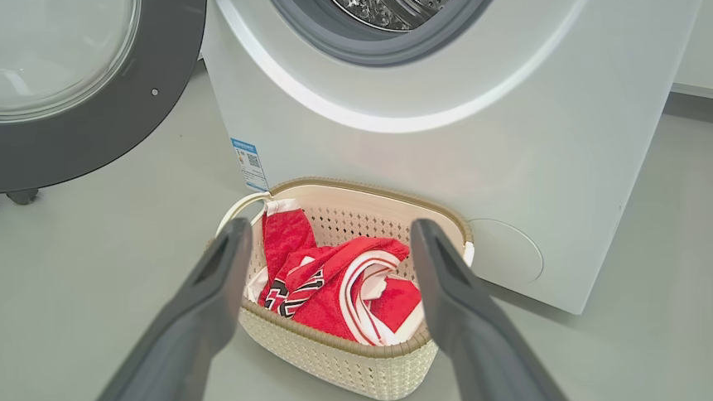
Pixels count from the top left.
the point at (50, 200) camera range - 879 millimetres
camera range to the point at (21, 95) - 391 millimetres
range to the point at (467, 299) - 90 millimetres
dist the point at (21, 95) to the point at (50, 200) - 622 millimetres
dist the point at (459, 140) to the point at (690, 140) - 635 millimetres
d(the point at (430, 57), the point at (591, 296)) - 373 millimetres
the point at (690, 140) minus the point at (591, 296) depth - 271 millimetres
